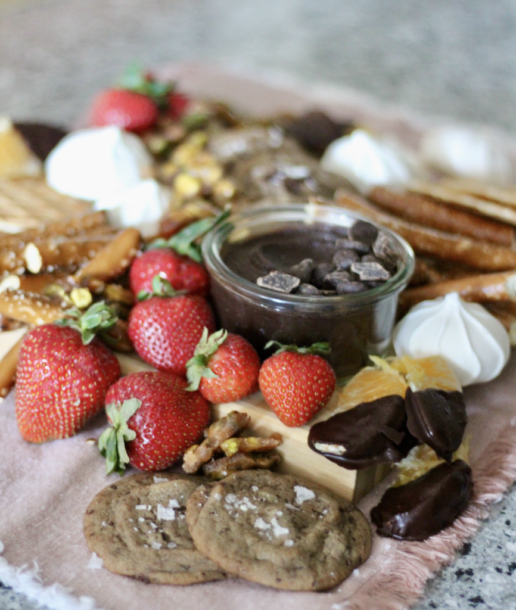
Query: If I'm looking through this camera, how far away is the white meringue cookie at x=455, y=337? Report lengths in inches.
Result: 16.5
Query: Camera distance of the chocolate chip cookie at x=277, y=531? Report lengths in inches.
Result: 13.7
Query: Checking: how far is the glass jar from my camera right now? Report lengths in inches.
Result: 15.3
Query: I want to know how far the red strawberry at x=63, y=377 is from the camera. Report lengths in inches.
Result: 15.1
